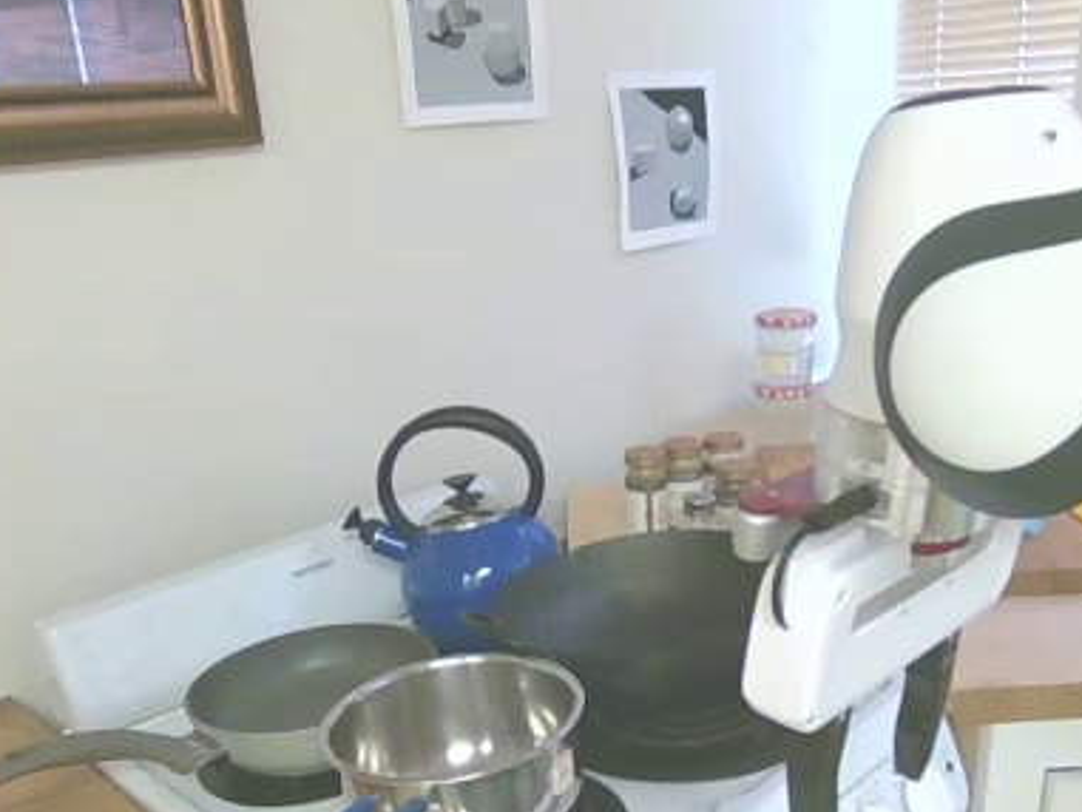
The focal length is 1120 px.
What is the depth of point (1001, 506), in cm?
38.0
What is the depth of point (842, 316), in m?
0.488
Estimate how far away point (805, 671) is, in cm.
47.5
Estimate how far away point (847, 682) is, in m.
0.501
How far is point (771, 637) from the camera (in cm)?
48.3
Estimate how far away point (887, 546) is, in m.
0.490
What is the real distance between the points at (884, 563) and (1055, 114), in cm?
18.9
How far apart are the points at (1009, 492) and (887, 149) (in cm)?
16.6
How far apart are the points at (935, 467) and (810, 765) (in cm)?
21.0
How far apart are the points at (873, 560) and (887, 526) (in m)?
0.023
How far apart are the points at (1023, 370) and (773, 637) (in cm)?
17.6
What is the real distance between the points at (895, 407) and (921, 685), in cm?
26.1
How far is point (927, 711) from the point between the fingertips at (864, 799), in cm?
5.8
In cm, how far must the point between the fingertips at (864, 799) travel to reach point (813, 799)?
5.8
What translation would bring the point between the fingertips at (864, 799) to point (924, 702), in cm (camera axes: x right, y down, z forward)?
3.3, -5.2, 0.2
